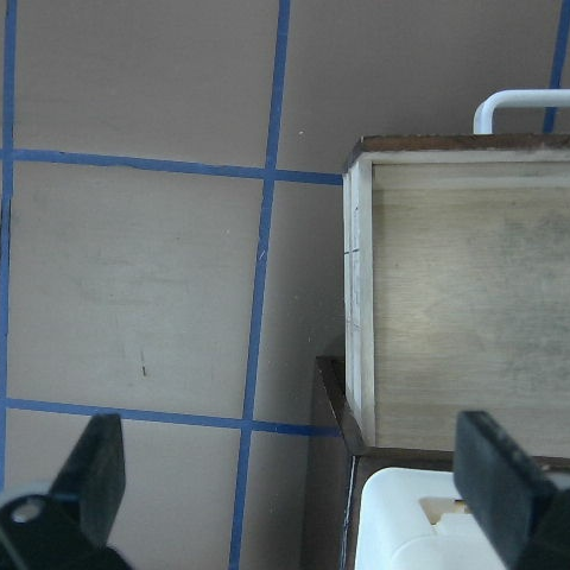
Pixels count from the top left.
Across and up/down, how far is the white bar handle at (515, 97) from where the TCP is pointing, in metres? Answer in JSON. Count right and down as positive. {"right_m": 0.152, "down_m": -0.114}
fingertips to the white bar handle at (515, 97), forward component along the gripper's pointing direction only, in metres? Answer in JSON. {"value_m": 0.223}
